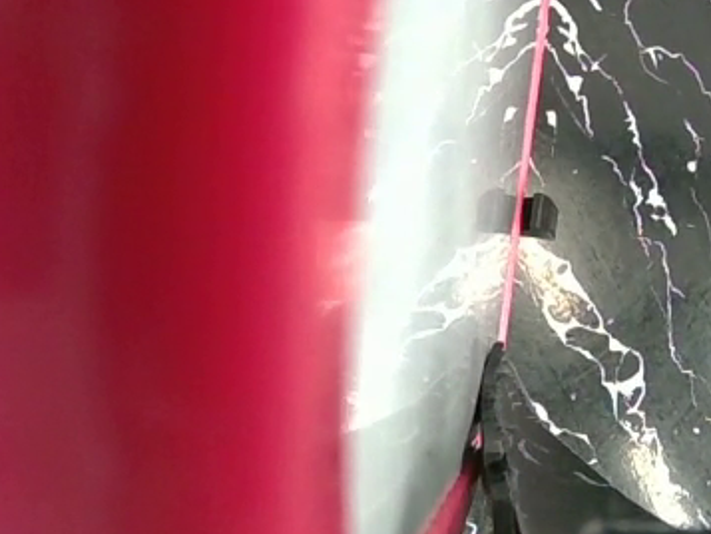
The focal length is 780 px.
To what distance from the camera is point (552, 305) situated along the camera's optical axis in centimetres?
33.3

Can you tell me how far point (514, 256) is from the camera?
12.71 inches

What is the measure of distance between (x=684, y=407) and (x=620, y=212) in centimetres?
10.6

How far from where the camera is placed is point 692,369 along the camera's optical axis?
37.2 centimetres

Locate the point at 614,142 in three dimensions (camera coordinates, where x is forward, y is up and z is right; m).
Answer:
(0.347, 0.058, 0.119)

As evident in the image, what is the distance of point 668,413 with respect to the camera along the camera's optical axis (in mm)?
365

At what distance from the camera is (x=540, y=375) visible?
331 mm

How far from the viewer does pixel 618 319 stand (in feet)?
1.148

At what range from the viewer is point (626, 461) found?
1.159ft

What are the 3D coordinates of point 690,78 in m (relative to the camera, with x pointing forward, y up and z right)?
(0.367, 0.094, 0.166)

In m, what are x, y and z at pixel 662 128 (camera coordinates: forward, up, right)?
(0.360, 0.067, 0.148)

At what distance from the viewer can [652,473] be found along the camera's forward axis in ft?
1.186

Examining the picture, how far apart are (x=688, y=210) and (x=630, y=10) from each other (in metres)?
0.100

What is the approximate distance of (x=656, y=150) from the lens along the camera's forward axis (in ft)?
1.174
